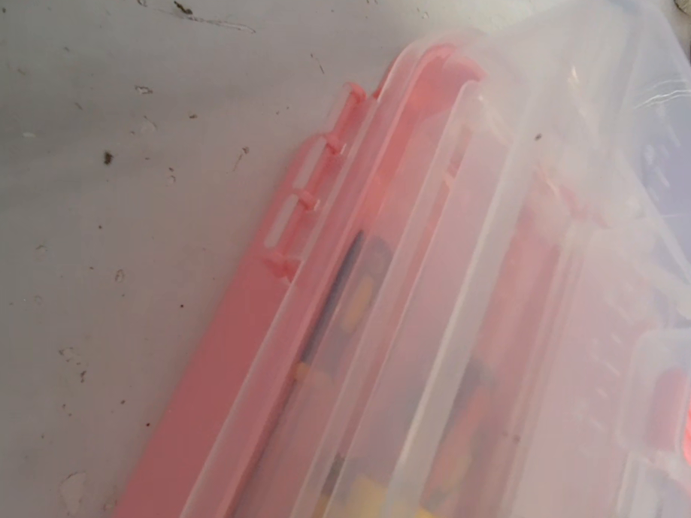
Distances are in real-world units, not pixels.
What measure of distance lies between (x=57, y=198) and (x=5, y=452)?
6.8 cm

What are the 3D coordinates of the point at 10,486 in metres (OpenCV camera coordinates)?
(-0.092, 0.060, 0.143)

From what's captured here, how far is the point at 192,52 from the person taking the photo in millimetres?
182

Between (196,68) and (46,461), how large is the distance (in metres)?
0.125

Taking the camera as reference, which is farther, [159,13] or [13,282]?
[159,13]

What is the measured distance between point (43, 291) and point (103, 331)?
19 millimetres

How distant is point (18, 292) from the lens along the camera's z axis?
14.9 centimetres

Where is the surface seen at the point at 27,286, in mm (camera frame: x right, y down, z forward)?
(-89, 8, 150)

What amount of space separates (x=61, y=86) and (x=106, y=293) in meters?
0.058

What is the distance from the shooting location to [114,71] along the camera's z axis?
0.168 metres

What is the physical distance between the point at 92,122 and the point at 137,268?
0.043 metres

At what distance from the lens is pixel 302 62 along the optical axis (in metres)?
0.204

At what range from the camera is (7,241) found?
0.488 ft

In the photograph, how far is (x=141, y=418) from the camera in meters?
0.162

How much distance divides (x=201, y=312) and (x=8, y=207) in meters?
0.059

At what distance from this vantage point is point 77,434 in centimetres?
15.3

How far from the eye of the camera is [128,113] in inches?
6.65

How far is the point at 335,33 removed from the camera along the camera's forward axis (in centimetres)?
21.4

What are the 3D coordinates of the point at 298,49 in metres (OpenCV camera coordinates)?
(-0.017, -0.075, 0.204)

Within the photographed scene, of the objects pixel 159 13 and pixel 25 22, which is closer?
pixel 25 22
